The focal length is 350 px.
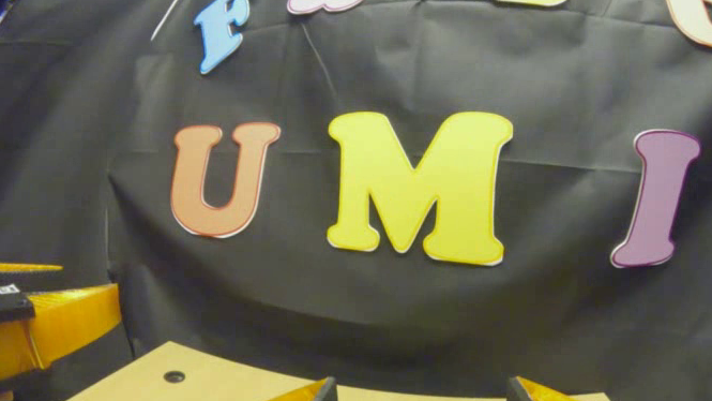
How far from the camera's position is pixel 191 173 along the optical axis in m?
0.829

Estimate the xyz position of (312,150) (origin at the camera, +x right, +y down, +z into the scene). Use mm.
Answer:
(-97, -122, 735)

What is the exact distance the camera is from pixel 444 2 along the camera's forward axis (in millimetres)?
670

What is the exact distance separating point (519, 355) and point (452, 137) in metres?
0.523

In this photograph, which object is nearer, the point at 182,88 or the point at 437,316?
the point at 437,316

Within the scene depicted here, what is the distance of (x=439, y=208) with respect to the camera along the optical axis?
2.054ft

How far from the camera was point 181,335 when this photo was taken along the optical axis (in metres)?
0.861

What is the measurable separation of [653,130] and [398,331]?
0.705m

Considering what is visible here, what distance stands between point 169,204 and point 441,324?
772 mm

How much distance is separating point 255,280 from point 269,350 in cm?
21.5

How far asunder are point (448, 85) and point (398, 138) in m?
0.162

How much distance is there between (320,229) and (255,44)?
600 millimetres

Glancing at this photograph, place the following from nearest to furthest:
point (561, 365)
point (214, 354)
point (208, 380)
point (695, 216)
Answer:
1. point (695, 216)
2. point (561, 365)
3. point (208, 380)
4. point (214, 354)

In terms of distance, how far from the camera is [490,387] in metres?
0.601

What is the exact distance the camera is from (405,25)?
695 mm

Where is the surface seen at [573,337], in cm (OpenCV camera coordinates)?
(43.3, 31.2, 54.3)

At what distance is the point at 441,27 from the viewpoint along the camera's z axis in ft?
2.187

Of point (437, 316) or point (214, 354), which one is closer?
point (437, 316)

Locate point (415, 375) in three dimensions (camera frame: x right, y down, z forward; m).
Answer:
(0.118, 0.437, 0.660)

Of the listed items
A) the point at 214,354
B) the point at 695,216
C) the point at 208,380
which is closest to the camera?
the point at 695,216

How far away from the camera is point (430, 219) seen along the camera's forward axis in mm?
637

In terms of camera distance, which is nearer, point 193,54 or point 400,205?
point 400,205

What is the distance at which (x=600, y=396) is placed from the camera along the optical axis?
50.0 centimetres
